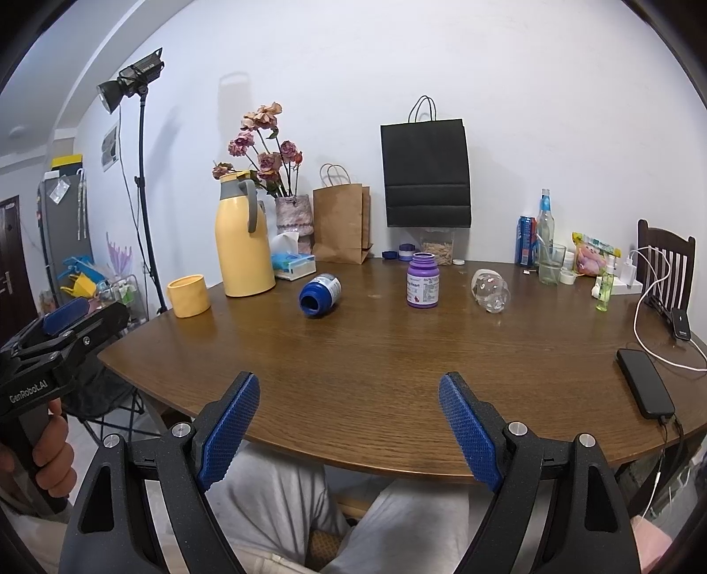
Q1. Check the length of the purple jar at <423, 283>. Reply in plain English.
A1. around 0.105 m

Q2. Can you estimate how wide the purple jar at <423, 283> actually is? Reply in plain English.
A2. Roughly 0.062 m.

